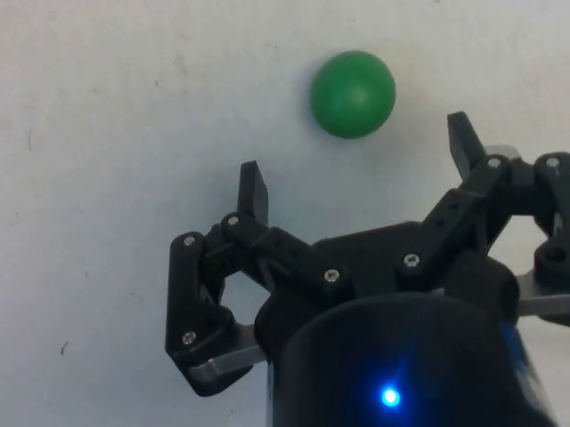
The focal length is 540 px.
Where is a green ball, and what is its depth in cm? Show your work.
Position in the image: (353, 91)
Edge pixels: (321, 126), (384, 63)
Size in the image = sqrt((384 - 321)^2 + (126 - 63)^2) = 89 px
Physical size ≈ 4.4 cm
Distance = focal length * physical size / size in the image = 540 * 4.4 / 89 = 26.7 cm
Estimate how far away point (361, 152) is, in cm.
32.8
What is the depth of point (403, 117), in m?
0.316
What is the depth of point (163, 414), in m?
0.468
